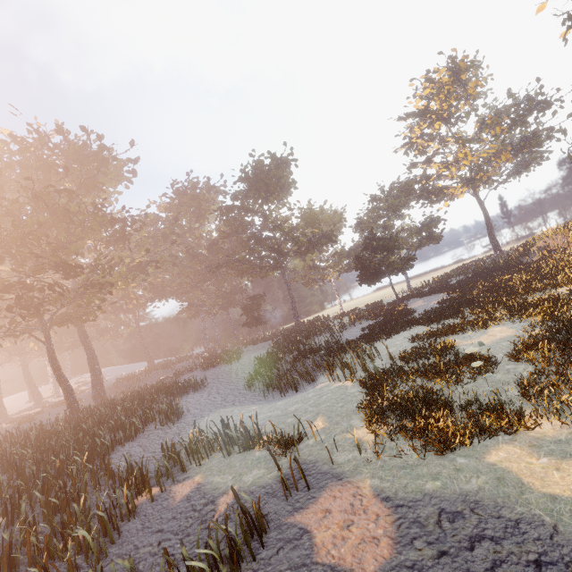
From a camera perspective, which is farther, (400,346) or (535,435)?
(400,346)

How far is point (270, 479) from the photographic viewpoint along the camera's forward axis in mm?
8641

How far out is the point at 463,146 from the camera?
1502 inches

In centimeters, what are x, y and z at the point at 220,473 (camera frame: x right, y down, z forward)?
(-231, 659, 1007)

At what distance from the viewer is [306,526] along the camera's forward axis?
6.39 meters

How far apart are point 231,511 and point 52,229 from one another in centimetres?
3262

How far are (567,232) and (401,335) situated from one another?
86.8 ft

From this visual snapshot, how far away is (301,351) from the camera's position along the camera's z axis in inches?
960

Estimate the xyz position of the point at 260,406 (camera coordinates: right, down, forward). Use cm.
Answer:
(-155, 731, 1739)

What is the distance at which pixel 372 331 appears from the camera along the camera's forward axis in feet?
76.7

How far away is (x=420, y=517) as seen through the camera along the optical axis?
561 cm

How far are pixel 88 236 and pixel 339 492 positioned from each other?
3203cm

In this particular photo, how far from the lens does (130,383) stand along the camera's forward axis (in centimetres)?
4794

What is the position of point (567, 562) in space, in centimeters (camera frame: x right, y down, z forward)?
(404, 396, 409)

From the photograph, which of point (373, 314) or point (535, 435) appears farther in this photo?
point (373, 314)

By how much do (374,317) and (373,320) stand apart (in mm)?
1137

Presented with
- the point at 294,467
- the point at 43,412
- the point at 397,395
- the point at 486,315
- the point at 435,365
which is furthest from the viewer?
the point at 43,412

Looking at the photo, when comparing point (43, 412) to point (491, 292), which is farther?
point (43, 412)

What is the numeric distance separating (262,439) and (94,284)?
22.1 metres

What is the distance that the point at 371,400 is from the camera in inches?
451

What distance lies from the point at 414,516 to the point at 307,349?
19868mm

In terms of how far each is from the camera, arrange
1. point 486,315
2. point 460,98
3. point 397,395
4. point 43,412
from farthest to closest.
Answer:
point 460,98 > point 43,412 > point 486,315 > point 397,395

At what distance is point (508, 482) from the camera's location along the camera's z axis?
570 centimetres
